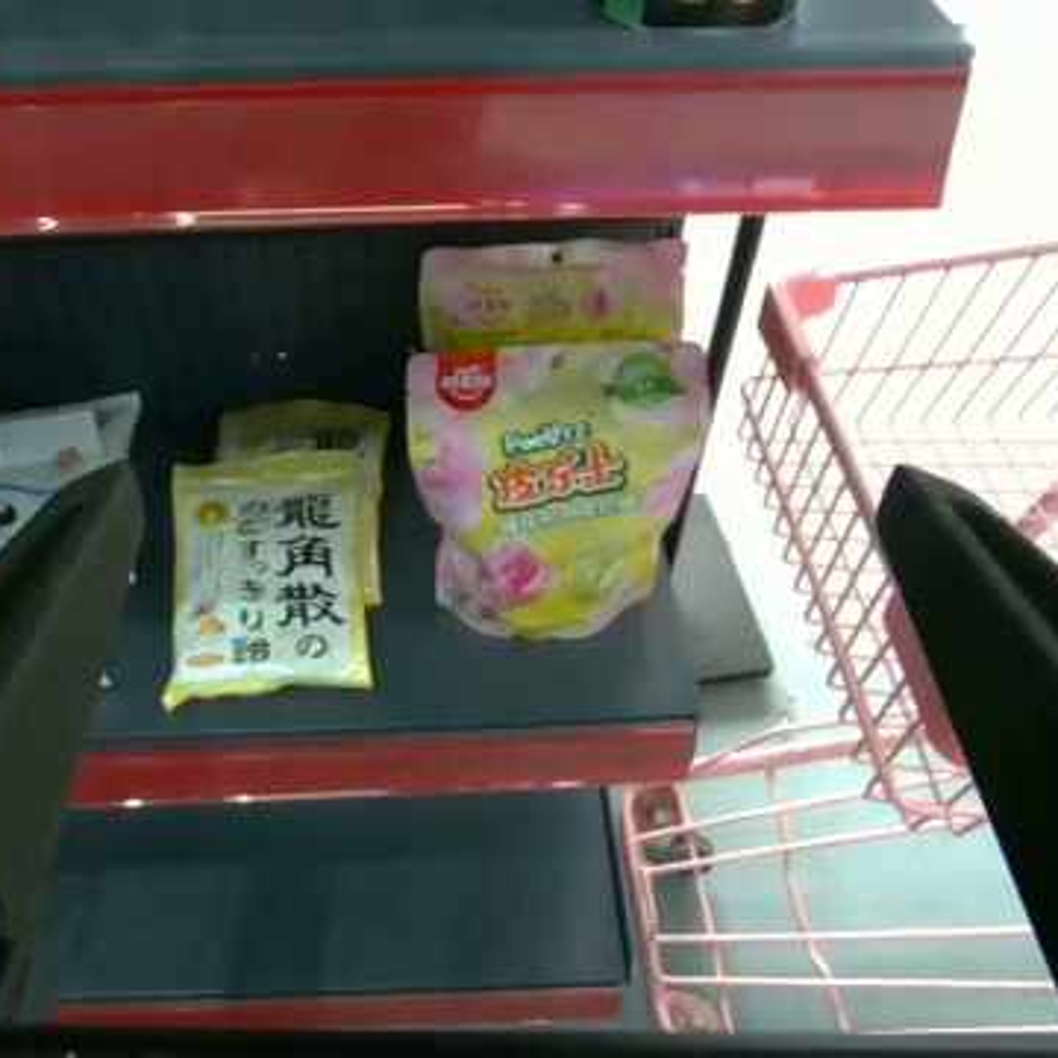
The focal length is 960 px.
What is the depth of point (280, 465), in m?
0.685
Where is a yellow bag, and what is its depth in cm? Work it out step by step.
Location: (268, 586)
Edge pixels: (173, 583), (355, 573)
Size in the image = √((355 − 173)² + (583 − 573)²) = 182 px
Physical size ≈ 12.1 cm
Depth = focal length × physical size / size in the image = 960 × 12.1 / 182 = 63.8 cm
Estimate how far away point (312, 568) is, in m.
0.649
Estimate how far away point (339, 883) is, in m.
0.934
